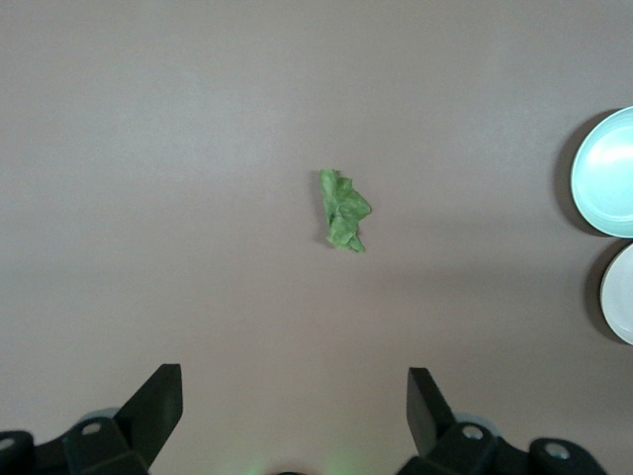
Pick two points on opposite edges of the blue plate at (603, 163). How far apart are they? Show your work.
Actual span ≈ 16.5 cm
Edge pixels: (601, 122), (601, 231)
Span in pixels = 231 - 122 = 109 px
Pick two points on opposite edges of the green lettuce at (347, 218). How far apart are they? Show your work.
Actual span ≈ 11.5 cm
Edge pixels: (342, 178), (352, 249)
Span in pixels = sqrt((352 - 342)^2 + (249 - 178)^2) = 72 px
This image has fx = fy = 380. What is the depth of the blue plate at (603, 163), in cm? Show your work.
Depth = focal length * actual span / span in pixels = 380 * 16.5 / 109 = 57.5 cm
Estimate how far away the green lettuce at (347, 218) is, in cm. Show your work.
Depth = focal length * actual span / span in pixels = 380 * 11.5 / 72 = 60.7 cm
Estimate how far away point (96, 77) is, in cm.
59.5
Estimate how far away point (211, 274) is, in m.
0.647
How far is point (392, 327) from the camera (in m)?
0.655
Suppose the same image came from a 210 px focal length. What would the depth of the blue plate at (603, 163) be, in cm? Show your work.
Depth = focal length * actual span / span in pixels = 210 * 16.5 / 109 = 31.8 cm
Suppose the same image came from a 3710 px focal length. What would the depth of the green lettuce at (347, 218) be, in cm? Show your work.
Depth = focal length * actual span / span in pixels = 3710 * 11.5 / 72 = 592.6 cm
